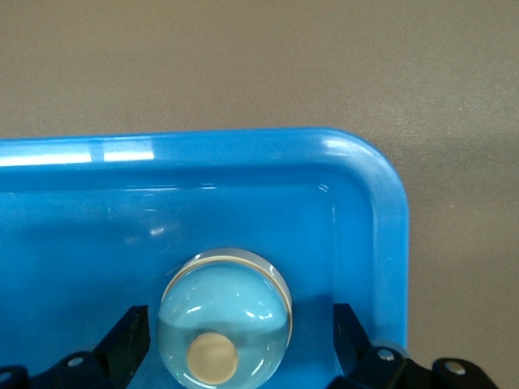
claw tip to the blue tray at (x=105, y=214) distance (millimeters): 85
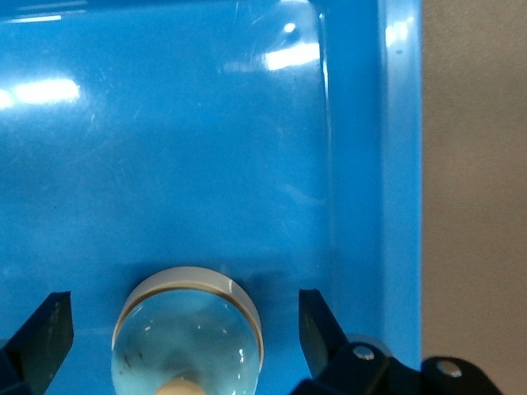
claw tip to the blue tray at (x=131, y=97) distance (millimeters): 87
